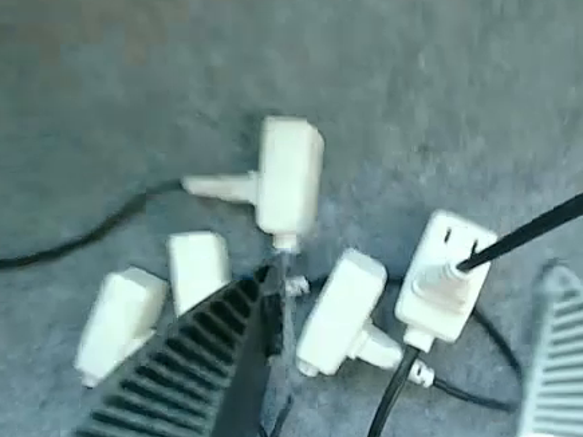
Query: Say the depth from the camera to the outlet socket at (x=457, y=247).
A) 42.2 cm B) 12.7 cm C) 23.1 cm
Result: C
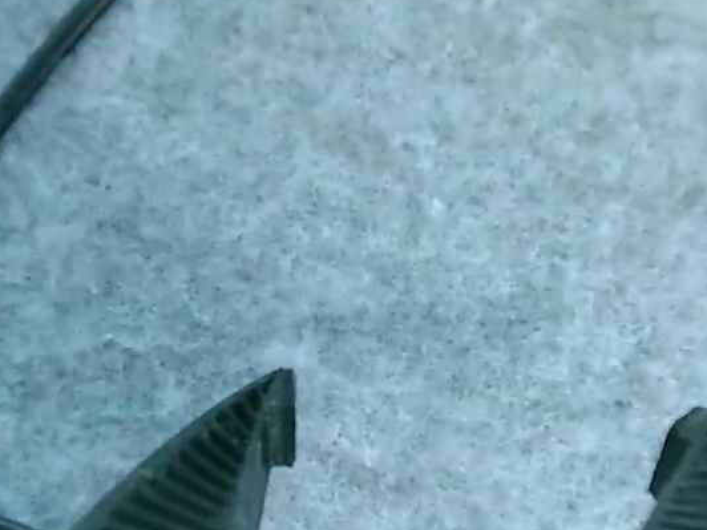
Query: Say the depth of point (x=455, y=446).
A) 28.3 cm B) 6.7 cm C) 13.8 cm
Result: C
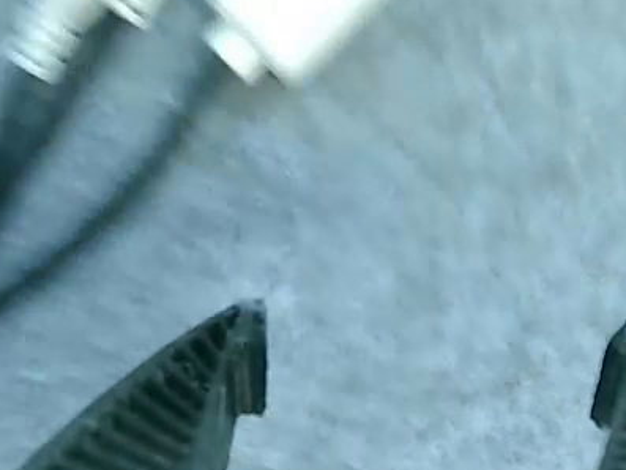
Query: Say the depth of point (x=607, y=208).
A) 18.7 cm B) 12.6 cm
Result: A
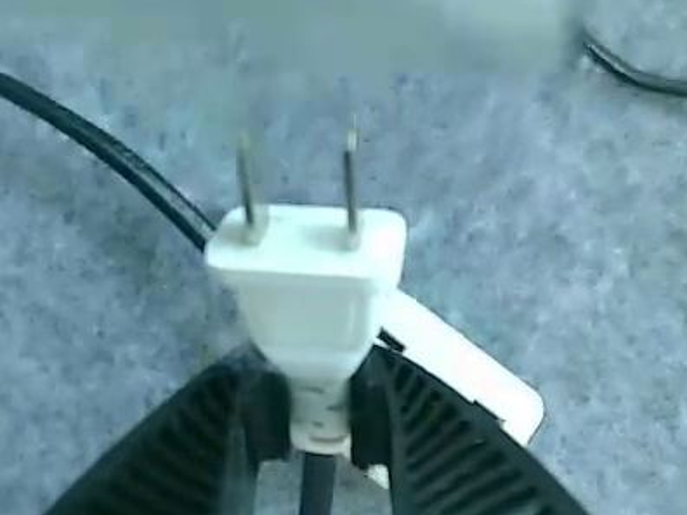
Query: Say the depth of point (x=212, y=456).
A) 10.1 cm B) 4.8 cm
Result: A
